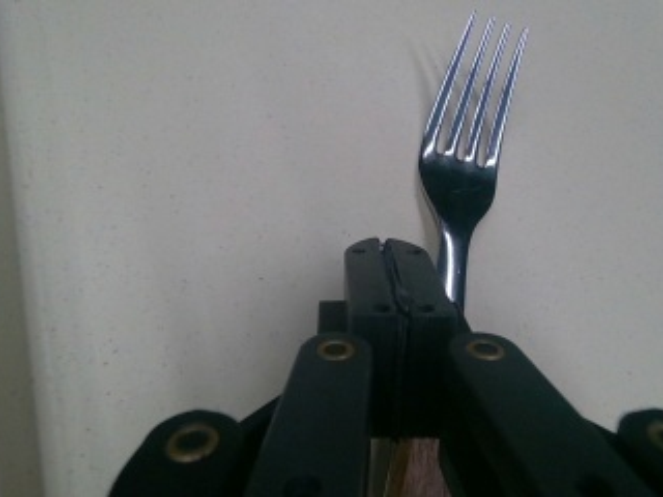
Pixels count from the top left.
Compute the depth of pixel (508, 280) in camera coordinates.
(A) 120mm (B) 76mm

(A)

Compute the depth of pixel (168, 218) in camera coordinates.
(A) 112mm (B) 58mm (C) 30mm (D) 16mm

(A)

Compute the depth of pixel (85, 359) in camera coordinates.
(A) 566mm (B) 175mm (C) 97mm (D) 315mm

(C)

